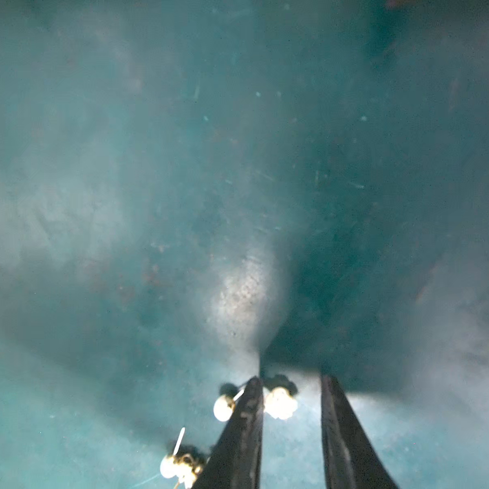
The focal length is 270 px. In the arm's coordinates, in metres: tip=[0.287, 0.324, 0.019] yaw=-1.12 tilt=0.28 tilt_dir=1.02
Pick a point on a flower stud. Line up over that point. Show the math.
Flower stud: pixel (281, 402)
Going straight down, the gripper lands at: (297, 379)
Error right in the image ≈ -0.006 m
Error up in the image ≈ -0.009 m
Image right, in the arm's axes = (cos(yaw), sin(yaw)) = (cos(-1.12), sin(-1.12)) = (0.436, -0.900)
Image up, in the arm's axes = (-sin(yaw), cos(yaw)) = (0.900, 0.436)
Move = error right × image right + error up × image up = -0.006 × (0.436, -0.900) + (-0.009) × (0.900, 0.436) = (-0.011, 0.001) m
Goal = tip + move = (0.287, 0.324) + (-0.011, 0.001) = (0.276, 0.325) m
Distance to move = √((-0.011)² + 0.001²) = 0.011 m
Already lined up (within 0.02 m)? 0.011 < 0.02, so yes
